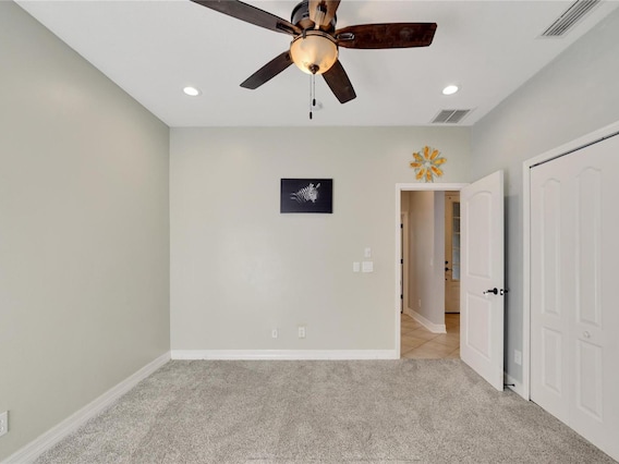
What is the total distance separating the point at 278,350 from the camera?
3.33 metres

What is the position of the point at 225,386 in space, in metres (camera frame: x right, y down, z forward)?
(-0.79, 1.47, 2.72)

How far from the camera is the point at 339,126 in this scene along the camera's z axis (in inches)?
132

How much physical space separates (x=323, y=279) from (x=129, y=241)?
201 cm

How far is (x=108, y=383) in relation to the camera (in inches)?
97.8

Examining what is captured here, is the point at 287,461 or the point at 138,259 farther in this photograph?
the point at 138,259

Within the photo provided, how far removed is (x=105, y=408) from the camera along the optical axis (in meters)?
2.41

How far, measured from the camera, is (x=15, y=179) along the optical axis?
5.86ft

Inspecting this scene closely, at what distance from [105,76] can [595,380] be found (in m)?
4.31

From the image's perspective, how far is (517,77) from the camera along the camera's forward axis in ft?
7.39

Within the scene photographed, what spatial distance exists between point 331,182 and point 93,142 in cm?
223

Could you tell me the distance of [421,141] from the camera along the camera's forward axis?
3273 millimetres

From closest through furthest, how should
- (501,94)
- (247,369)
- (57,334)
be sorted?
(57,334)
(501,94)
(247,369)

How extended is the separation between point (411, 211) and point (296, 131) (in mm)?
2894

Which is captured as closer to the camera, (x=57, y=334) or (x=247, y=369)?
(x=57, y=334)

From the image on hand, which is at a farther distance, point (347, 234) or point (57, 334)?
point (347, 234)

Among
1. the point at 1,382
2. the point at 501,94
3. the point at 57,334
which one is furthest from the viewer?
the point at 501,94

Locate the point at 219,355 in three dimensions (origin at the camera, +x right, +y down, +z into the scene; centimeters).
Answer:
(-104, 145, 336)

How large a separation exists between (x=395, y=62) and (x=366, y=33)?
0.82 m

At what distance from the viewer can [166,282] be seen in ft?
10.9

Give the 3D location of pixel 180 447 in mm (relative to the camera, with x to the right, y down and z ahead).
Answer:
(-857, 1440, 1931)

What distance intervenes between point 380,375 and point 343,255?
4.35 ft

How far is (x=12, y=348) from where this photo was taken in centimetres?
176
